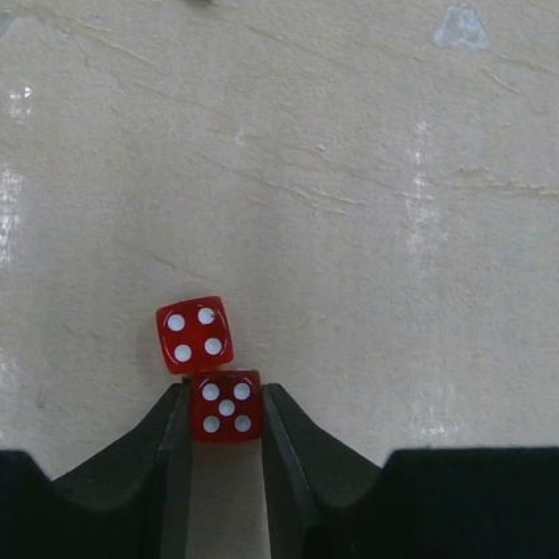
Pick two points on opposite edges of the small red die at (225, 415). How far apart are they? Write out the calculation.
Actual span ≈ 1.7 cm
Edges: (225, 370), (225, 443)
Span in pixels = 443 - 370 = 73 px
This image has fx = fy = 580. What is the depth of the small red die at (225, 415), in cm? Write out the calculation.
Distance from the camera = focal length * actual span / span in pixels = 580 * 1.7 / 73 = 13.5 cm
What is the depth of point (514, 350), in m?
0.164
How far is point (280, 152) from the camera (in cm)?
17.0
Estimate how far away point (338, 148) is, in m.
0.171
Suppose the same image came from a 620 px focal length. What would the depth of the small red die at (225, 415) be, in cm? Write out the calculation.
Distance from the camera = focal length * actual span / span in pixels = 620 * 1.7 / 73 = 14.4 cm
